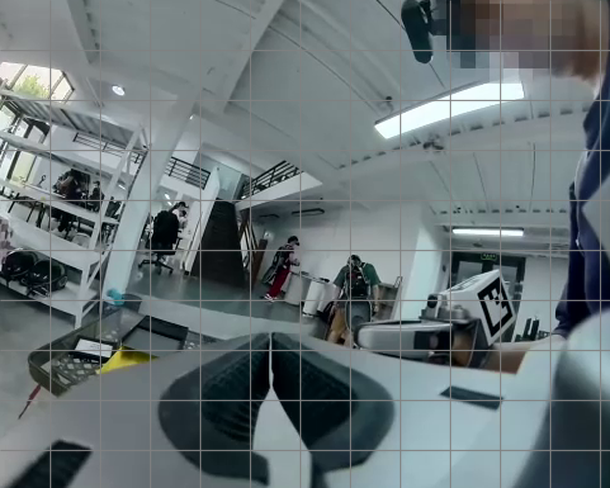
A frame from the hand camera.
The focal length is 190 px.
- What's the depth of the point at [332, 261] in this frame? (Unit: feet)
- Measured from the camera, the point at [332, 261] is 13.5 ft away.
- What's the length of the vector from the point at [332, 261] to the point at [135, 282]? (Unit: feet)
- The distance of the point at [332, 261] from the point at [135, 282] is about 11.7 ft.
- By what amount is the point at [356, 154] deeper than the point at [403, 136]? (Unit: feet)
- The camera's distance to the point at [356, 154] is greater than its distance to the point at [403, 136] by 1.9 ft.
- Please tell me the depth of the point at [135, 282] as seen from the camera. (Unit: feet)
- The depth of the point at [135, 282] is 6.1 ft.
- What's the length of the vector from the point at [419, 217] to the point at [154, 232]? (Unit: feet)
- The actual distance between the point at [419, 217] and the point at [154, 232] is close to 15.6 ft.
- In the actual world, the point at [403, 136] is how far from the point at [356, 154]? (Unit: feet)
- The distance from the point at [403, 136] to the point at [356, 154] is 2.4 ft.
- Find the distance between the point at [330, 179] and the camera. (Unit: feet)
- The z-distance from the camera to the point at [330, 179] is 9.9 ft.
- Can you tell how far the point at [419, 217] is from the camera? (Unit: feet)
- The picture puts the point at [419, 217] at a depth of 10.1 ft.
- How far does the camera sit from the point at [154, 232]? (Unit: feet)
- The point at [154, 232] appears at a camera distance of 9.4 ft.
